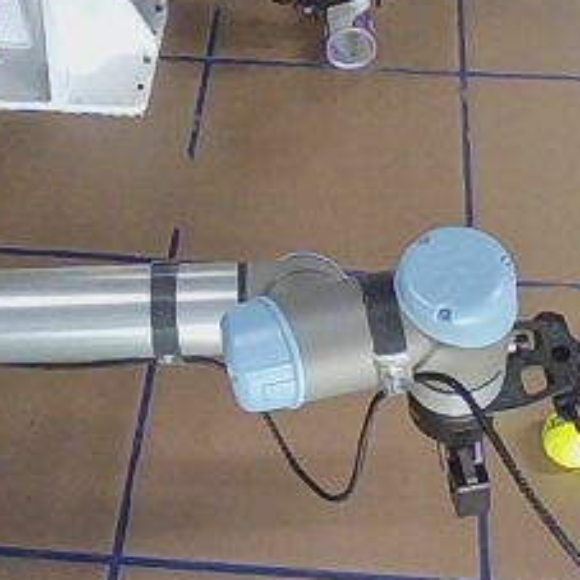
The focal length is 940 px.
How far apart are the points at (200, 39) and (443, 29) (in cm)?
39.1
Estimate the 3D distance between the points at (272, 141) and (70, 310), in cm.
71.1
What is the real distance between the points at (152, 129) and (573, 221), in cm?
61.9
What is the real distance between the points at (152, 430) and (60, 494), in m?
0.126
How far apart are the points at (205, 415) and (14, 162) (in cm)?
50.7
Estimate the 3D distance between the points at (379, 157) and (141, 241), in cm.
36.2
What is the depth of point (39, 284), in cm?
72.9
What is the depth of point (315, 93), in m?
1.443
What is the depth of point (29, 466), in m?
1.083
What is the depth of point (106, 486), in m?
1.071
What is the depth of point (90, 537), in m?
1.034
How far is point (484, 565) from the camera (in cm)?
101.8
